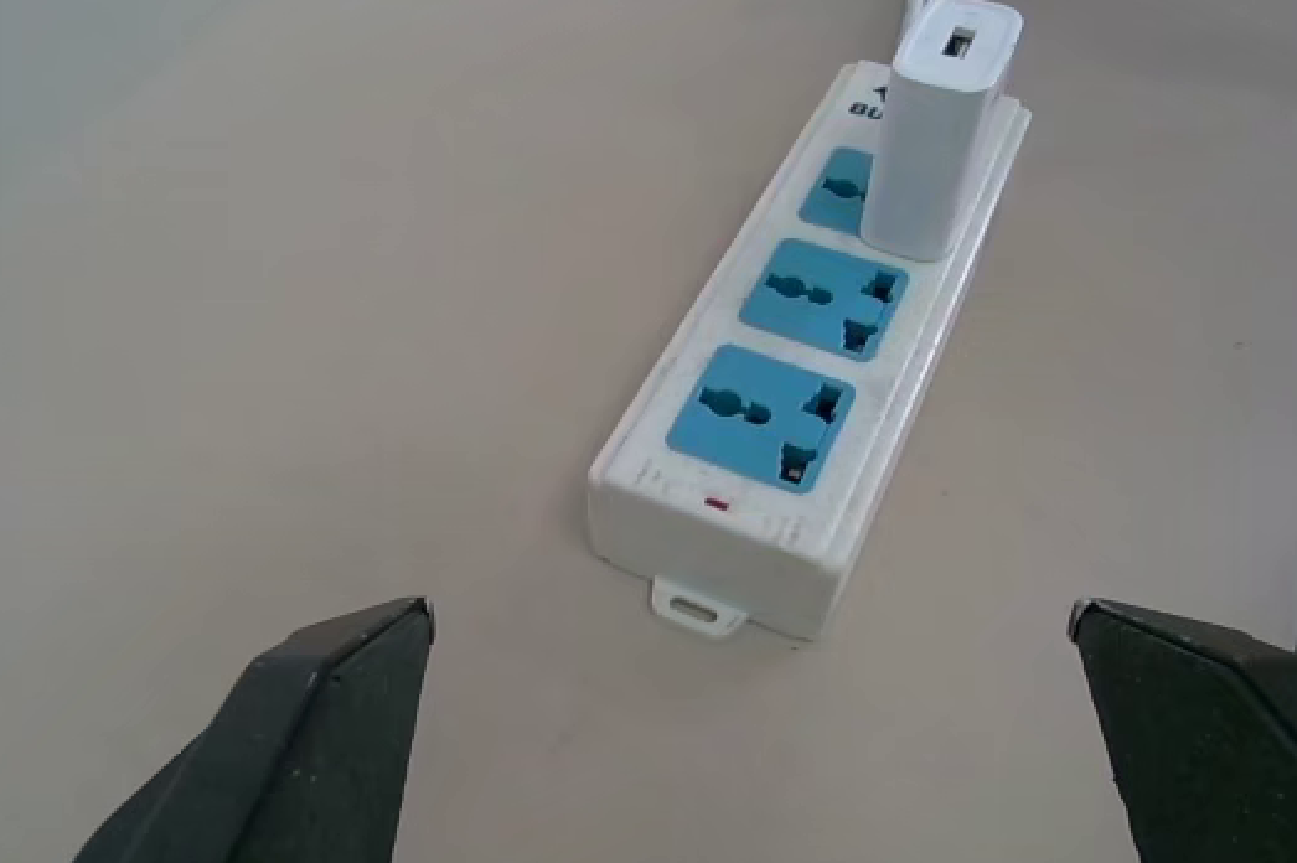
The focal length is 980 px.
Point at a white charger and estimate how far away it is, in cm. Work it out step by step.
Pixel: (938, 127)
Opposite edges: (885, 102), (982, 123)
Apparent size = sqrt((982 - 885)**2 + (123 - 102)**2) = 99 px
Real size ~ 2.1 cm
Depth = focal length * real size / apparent size = 980 * 2.1 / 99 = 20.8 cm
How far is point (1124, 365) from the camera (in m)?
0.257
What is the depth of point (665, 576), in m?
0.220
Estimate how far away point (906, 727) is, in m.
0.205
